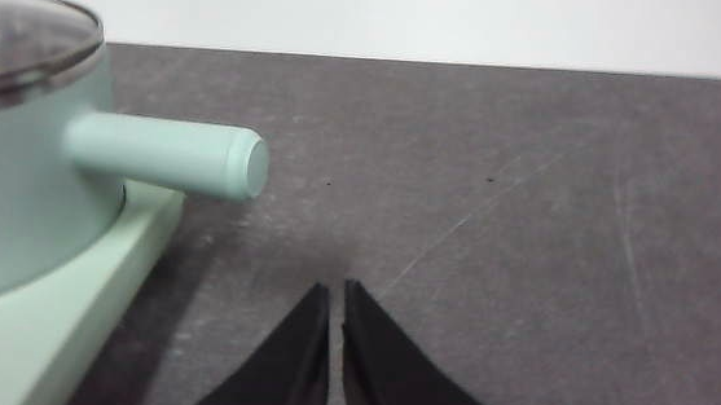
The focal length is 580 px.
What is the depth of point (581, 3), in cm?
67.9
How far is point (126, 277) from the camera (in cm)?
28.0
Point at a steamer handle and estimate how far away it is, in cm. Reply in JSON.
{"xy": [168, 154], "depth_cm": 24.4}
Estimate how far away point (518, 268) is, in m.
0.368
